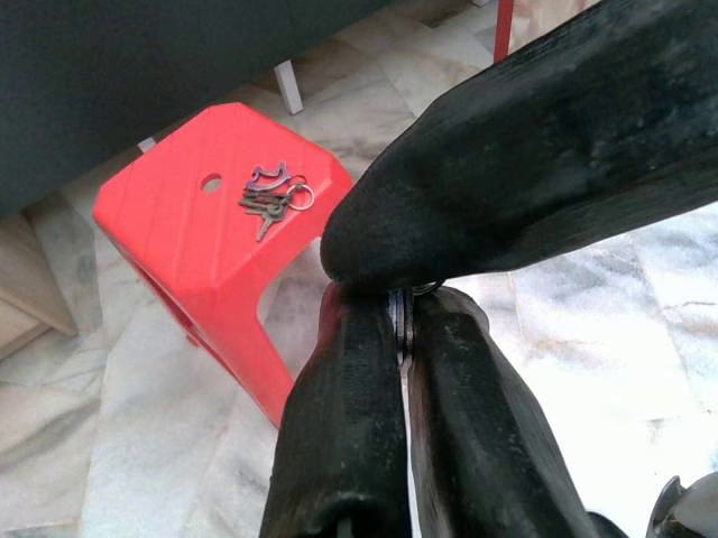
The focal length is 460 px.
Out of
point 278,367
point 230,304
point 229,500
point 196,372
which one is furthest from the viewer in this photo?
point 196,372

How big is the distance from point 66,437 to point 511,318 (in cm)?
93.0

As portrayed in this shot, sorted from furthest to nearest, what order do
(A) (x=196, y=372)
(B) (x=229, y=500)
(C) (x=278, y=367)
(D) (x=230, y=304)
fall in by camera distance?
1. (A) (x=196, y=372)
2. (B) (x=229, y=500)
3. (C) (x=278, y=367)
4. (D) (x=230, y=304)

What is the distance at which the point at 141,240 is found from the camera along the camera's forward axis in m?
0.574

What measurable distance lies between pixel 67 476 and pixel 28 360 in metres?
0.301

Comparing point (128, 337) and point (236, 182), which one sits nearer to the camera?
point (236, 182)

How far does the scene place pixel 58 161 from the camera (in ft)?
3.041

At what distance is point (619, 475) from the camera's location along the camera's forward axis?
75.4 centimetres

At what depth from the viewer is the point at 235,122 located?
0.669 metres

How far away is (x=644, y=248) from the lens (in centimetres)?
97.3

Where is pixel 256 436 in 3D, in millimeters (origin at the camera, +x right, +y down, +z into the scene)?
(-199, 322, 870)

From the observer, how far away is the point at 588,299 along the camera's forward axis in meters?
0.924

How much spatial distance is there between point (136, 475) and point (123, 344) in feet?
0.942

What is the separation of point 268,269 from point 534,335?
580mm

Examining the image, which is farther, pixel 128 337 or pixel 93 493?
pixel 128 337

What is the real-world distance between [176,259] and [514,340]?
652 mm

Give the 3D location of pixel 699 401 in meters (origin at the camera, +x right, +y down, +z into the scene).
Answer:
(0.601, 0.237, 0.800)

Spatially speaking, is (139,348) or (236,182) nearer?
(236,182)

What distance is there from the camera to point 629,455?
76.8cm

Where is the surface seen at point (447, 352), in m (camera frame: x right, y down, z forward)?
(0.012, 0.012, 0.065)

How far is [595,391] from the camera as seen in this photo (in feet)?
2.719

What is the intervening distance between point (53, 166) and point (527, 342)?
1.019 metres

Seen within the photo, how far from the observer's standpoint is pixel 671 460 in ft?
2.474
